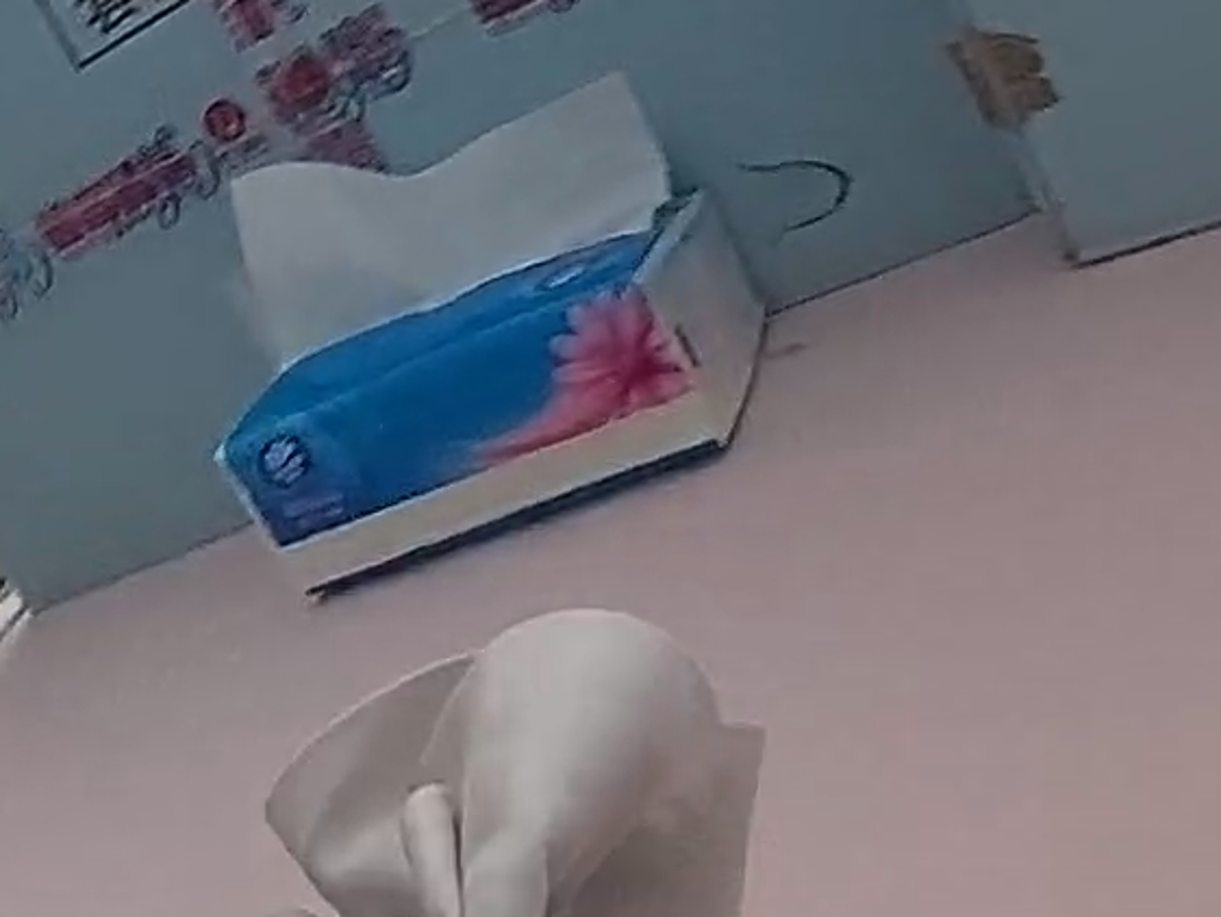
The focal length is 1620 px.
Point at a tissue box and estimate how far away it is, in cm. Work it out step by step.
Position in the image: (583, 370)
Edges: (455, 295), (541, 507)
Size in pixels = √((541 - 455)² + (507 - 295)²) = 229 px
Physical size ≈ 7.1 cm
Distance = focal length × physical size / size in pixels = 1620 × 7.1 / 229 = 50.2 cm
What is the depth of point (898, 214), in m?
0.519
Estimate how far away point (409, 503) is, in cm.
50.4
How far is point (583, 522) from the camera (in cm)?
48.0
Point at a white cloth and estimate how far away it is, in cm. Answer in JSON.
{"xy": [570, 781], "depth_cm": 14.2}
